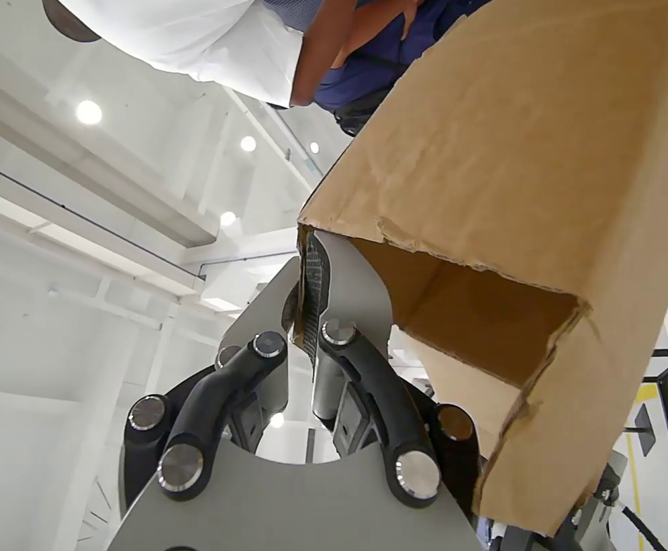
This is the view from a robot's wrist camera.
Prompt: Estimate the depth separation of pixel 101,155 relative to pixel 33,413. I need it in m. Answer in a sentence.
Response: It's 0.36 m deeper.

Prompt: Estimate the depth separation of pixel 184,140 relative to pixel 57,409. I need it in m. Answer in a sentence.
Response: It's 1.09 m deeper.

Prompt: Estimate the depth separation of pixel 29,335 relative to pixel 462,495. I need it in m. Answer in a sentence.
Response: It's 2.33 m deeper.

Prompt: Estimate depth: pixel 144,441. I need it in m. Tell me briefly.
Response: Close to 0.07 m.

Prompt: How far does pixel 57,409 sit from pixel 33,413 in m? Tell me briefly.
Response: Just about 0.17 m.

